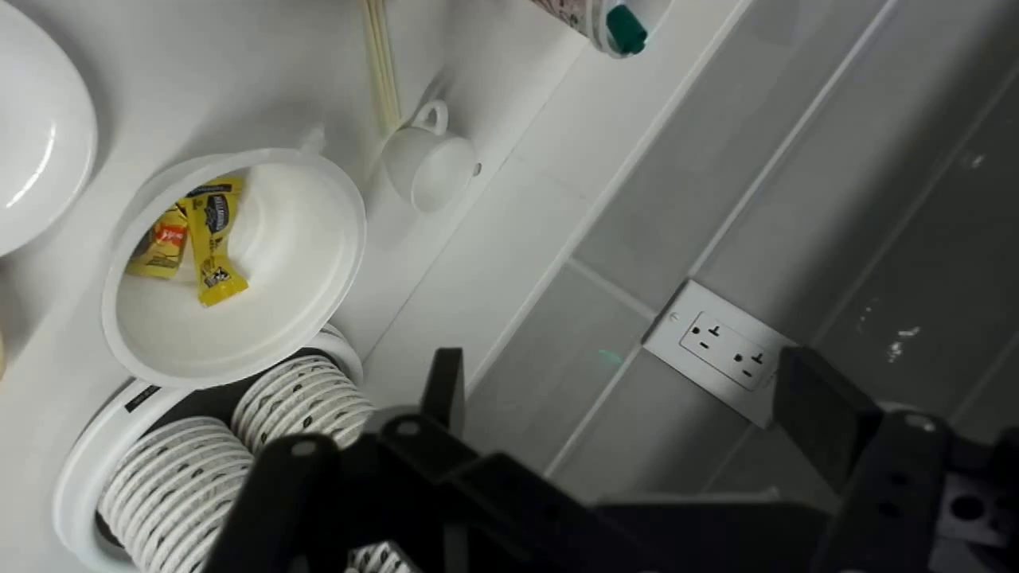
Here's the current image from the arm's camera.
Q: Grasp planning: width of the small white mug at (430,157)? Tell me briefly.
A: I'd say 67 millimetres.
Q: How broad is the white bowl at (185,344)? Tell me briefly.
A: Best guess: 150 millimetres.
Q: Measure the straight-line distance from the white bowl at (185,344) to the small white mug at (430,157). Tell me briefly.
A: 199 millimetres or so.
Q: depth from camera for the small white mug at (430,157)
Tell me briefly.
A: 418 millimetres.
